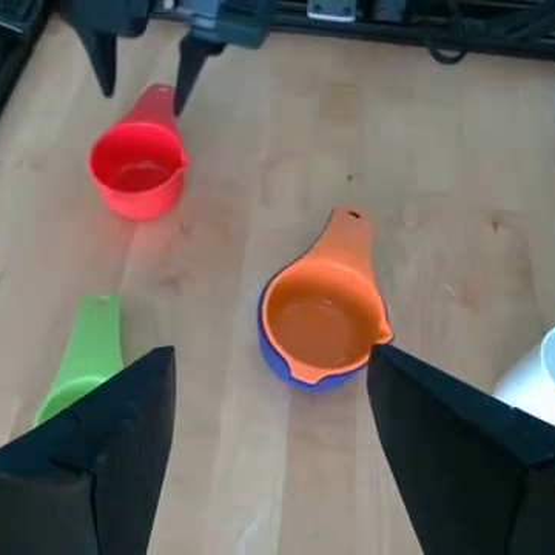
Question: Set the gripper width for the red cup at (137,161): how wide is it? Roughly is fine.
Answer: 7 centimetres

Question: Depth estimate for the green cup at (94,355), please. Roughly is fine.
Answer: 34 centimetres

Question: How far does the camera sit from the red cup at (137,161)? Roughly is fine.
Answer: 43 centimetres

